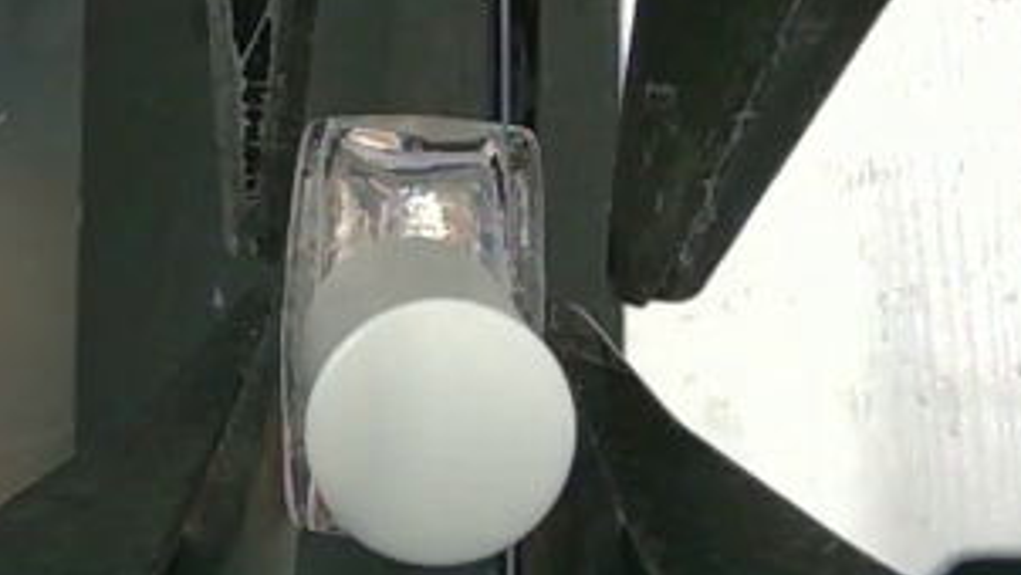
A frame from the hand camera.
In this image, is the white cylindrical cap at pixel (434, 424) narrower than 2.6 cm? yes
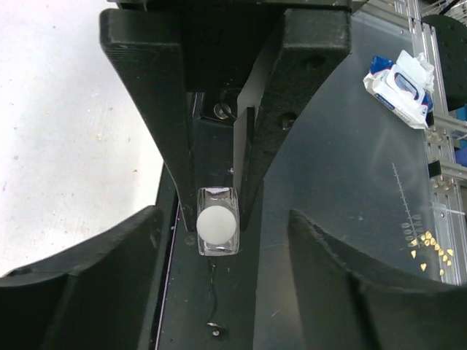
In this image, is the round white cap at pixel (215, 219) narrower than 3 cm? yes
